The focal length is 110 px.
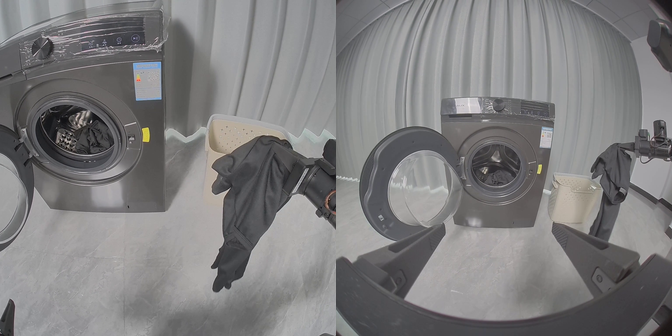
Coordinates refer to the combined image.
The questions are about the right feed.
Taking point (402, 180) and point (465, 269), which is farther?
point (465, 269)

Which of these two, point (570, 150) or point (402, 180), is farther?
point (570, 150)

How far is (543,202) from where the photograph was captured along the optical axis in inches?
44.61

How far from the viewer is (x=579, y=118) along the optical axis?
106.1 cm

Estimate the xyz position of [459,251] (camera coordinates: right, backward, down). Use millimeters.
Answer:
(-269, -575, 516)

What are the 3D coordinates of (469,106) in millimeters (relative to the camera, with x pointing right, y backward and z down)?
(-166, -497, -301)

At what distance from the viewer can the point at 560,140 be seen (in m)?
1.136

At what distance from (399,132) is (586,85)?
1635mm

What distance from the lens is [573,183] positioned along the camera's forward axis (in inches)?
38.23

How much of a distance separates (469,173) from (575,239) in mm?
611

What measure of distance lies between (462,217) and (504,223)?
0.298 metres

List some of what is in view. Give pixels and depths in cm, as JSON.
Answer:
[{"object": "machine", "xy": [498, 162], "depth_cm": 92.6}]

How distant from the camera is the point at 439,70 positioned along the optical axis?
0.767 metres

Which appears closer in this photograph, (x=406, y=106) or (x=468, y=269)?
(x=468, y=269)

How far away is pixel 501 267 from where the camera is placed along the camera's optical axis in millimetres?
510

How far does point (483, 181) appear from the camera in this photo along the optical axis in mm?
821

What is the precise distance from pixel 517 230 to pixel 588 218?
70.3 cm

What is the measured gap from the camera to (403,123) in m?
0.872
